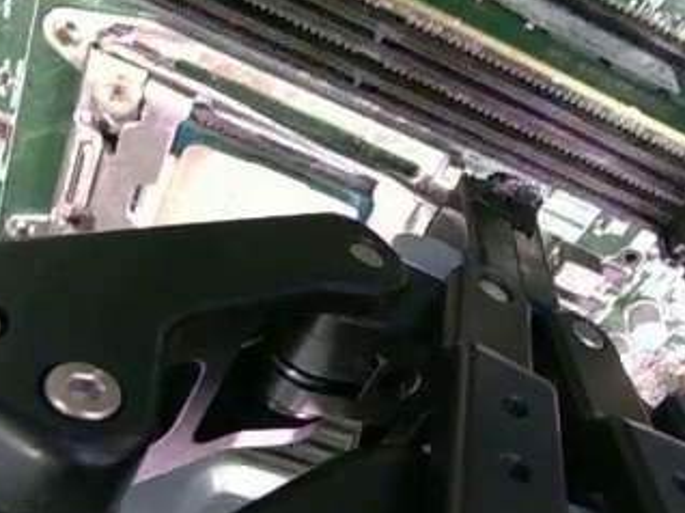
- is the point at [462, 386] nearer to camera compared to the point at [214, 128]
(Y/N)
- Y
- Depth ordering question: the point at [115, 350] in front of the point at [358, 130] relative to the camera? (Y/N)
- Y
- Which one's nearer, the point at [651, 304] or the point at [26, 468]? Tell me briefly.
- The nearer one is the point at [26, 468].
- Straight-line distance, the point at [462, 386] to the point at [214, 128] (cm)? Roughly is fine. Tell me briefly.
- Straight line: 10 cm.
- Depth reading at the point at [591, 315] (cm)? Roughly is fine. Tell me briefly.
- The point at [591, 315] sits about 20 cm away.
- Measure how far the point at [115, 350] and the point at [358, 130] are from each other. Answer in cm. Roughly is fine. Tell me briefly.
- Close to 10 cm.
